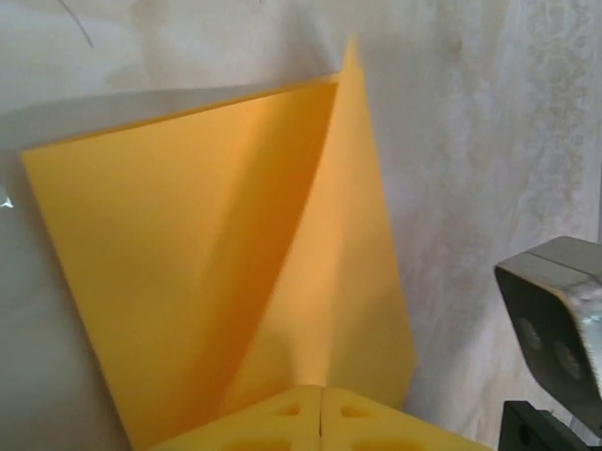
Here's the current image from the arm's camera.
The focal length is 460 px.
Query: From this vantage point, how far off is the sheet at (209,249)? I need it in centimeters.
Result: 9.4 cm, roughly.
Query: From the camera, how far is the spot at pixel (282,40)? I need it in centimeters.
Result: The spot at pixel (282,40) sits about 10.7 cm away.
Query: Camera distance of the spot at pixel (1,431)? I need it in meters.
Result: Approximately 0.068 m.
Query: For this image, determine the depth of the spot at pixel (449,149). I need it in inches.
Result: 7.1 in.
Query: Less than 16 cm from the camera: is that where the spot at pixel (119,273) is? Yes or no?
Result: yes
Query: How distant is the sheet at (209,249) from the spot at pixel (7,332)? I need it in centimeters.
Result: ~3.8 cm
